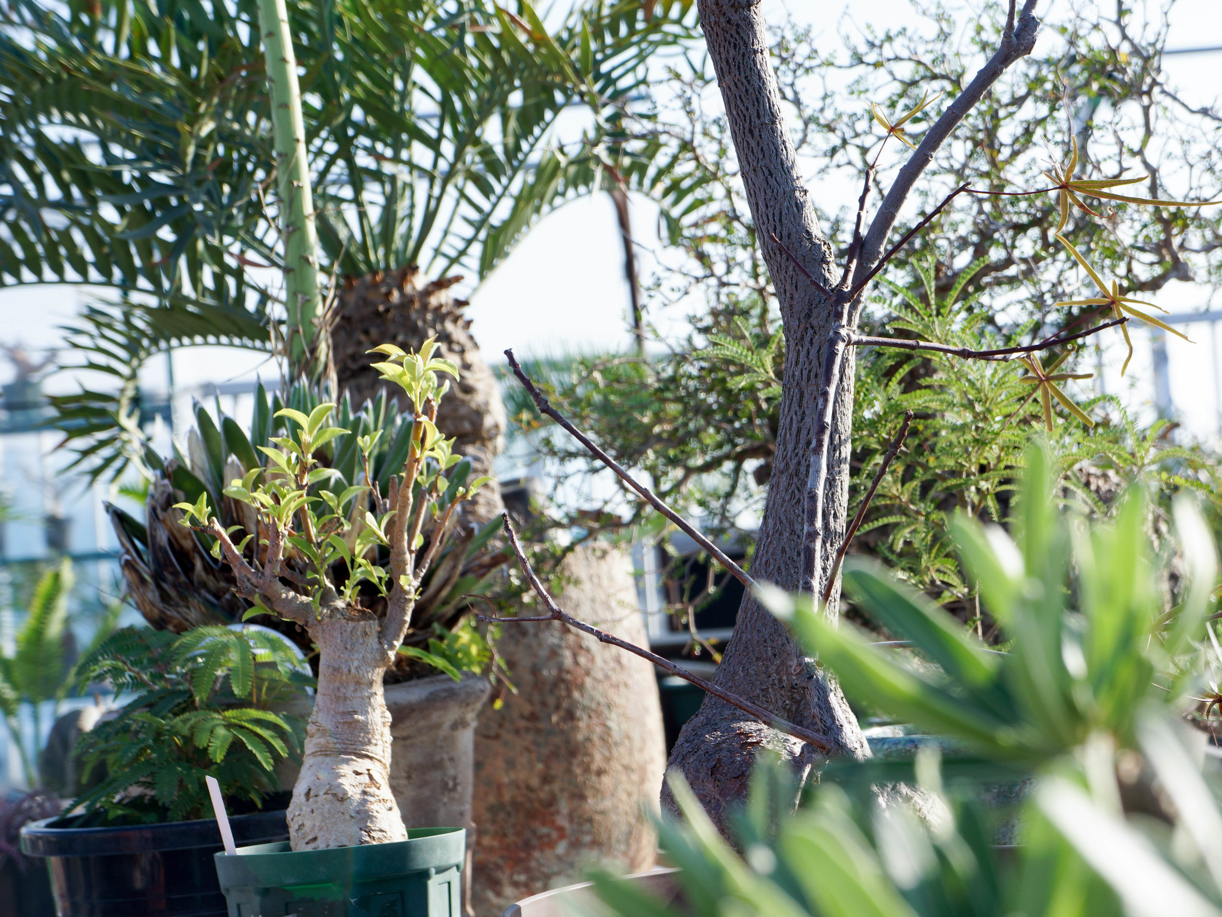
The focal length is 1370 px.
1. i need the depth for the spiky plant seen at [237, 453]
115.5 centimetres
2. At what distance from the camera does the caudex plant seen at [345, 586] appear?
93.2 centimetres
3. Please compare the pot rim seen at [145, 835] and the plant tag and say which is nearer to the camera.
The plant tag
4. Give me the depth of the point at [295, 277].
128.8 centimetres
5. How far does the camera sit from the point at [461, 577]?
123.7 centimetres
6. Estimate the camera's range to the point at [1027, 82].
124.7 centimetres
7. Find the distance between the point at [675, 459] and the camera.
136.2 centimetres
